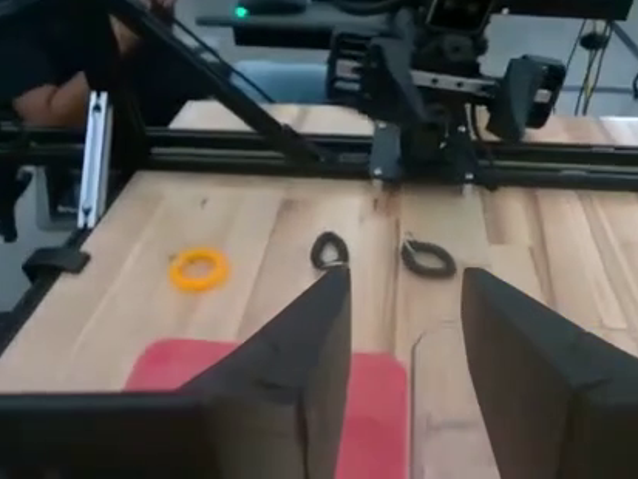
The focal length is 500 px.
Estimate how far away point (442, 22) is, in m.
0.376
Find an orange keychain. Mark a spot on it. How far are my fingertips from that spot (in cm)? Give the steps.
Where the fingertips would meet: at (411, 289), depth ≈ 10.9 cm
Orange keychain: at (198, 266), depth ≈ 50.2 cm
Ahead = object depth - fingertip depth = 50.2 - 10.9 = 39.3 cm
Right of the fingertips ≈ -17.6 cm
Down from the fingertips ≈ 4.4 cm
Total distance = √(ahead² + right² + down²) = √(39.3² + (-17.6)² + 4.4²) = 43.3 cm
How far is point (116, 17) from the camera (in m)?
0.515
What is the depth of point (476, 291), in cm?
9.4
